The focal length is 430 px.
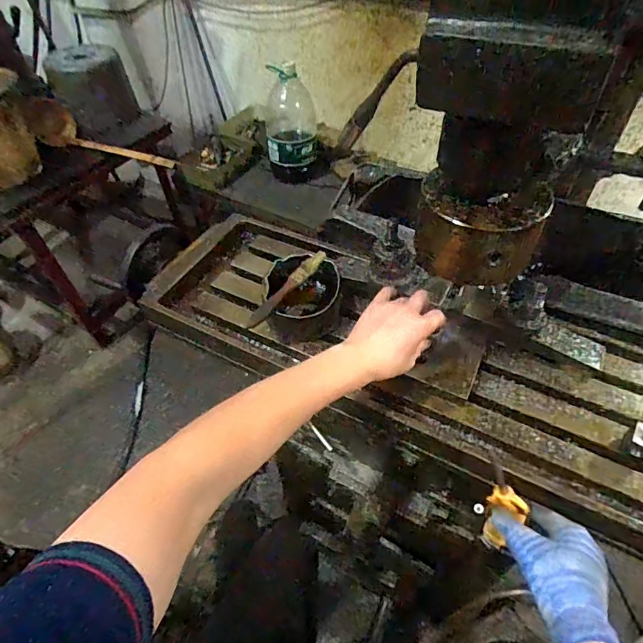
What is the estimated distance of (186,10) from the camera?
6.058 feet

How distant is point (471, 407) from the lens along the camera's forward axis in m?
0.51

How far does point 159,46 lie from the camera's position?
1.85m

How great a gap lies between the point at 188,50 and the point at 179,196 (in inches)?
33.53

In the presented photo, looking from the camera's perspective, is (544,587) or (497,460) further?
(497,460)

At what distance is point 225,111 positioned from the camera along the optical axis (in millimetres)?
2081

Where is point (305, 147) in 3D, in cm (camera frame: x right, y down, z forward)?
(-5.7, -61.2, 153.1)

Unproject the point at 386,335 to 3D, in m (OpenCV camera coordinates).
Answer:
(0.066, 0.015, 0.443)

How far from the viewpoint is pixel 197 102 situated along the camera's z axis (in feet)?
6.97

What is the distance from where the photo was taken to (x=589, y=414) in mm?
496

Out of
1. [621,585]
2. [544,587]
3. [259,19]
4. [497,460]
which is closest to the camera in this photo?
[544,587]

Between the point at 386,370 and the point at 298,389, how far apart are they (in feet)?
0.39

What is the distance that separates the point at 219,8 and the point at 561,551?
2.15 m

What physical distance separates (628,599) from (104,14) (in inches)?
105.44

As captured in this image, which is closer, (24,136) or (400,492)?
(400,492)

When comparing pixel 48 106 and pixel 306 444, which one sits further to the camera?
pixel 48 106

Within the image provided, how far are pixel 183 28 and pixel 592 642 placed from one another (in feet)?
7.65

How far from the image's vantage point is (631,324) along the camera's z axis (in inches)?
21.66

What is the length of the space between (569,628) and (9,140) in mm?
1542

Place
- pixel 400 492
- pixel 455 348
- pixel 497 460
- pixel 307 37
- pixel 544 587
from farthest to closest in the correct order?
pixel 307 37 > pixel 400 492 > pixel 455 348 > pixel 497 460 > pixel 544 587

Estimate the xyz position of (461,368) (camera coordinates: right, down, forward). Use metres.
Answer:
(0.167, 0.057, 0.520)

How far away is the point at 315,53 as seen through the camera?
5.327ft

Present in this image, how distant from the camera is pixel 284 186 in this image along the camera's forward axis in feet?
5.41
